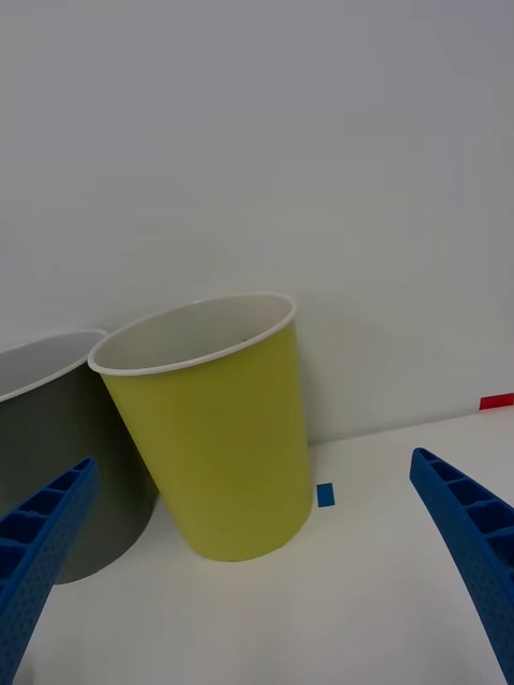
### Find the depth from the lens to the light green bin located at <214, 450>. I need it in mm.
366 millimetres

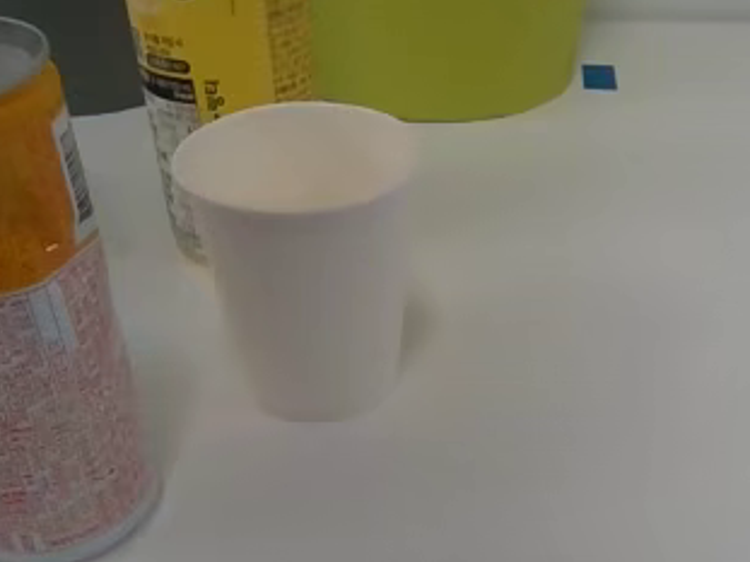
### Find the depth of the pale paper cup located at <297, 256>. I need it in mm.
255 millimetres

